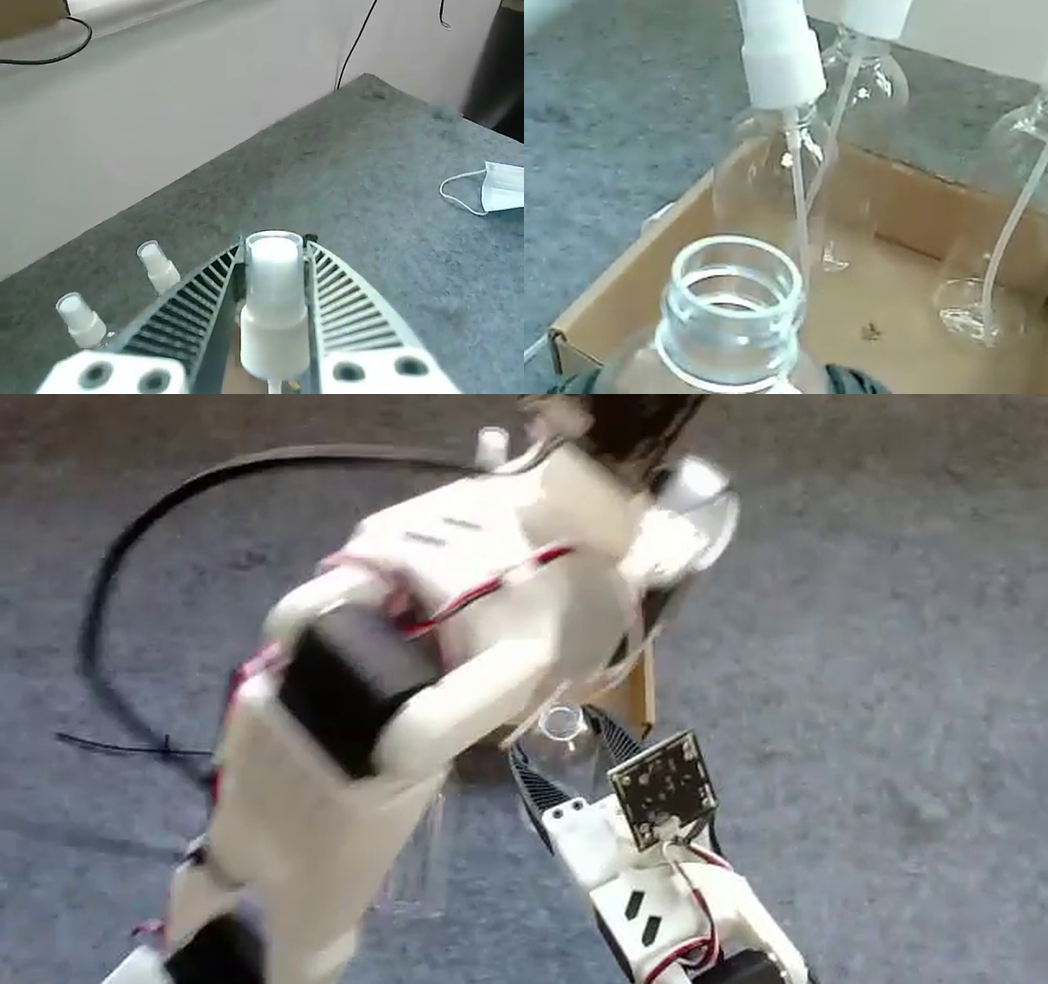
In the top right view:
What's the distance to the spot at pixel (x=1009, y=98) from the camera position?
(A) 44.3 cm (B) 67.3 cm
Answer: A
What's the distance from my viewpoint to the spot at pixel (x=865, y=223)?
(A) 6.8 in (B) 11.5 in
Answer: B
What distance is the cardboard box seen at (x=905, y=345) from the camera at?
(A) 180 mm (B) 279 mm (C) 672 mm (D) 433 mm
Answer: B
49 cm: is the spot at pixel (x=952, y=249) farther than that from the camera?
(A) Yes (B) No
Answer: B
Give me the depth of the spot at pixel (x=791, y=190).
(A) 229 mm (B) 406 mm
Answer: A
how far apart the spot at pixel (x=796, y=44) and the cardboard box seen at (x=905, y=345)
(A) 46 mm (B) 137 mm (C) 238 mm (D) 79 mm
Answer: B
